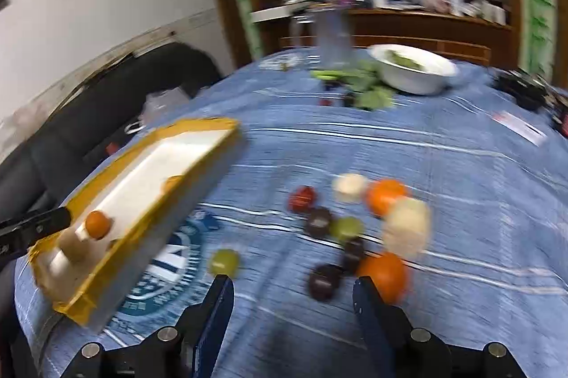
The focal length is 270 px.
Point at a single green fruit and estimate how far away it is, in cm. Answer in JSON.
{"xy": [225, 261], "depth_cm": 20.4}
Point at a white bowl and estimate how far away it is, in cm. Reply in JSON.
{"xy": [414, 74], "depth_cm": 33.9}
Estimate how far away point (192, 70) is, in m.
1.214
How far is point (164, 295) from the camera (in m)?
0.207
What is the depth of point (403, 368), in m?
0.063
